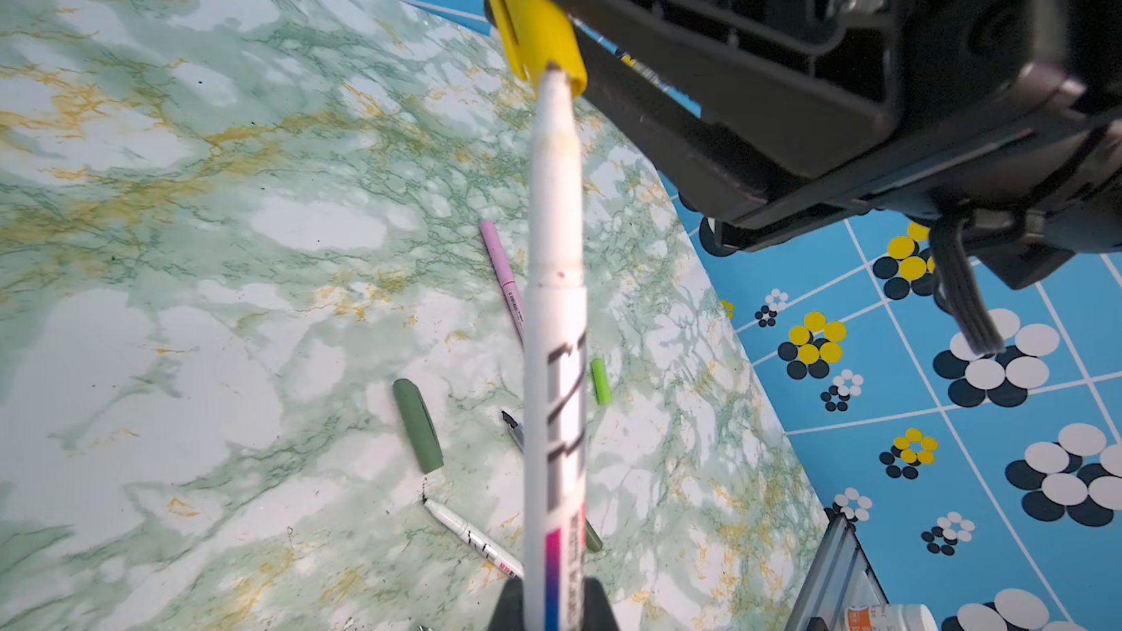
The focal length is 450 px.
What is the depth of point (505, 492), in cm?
31.8
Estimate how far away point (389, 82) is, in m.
0.40
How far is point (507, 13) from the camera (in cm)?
9.3
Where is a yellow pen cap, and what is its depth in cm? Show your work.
Location: (534, 26)
Endpoints: (502, 40), (565, 15)
Apparent size = √((565 - 502)² + (40 - 15)²) = 68 px
Actual size ≈ 1.4 cm
Depth = focal length · actual size / apparent size = 450 · 1.4 / 68 = 9.3 cm
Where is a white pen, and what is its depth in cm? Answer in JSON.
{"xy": [554, 356], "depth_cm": 6.7}
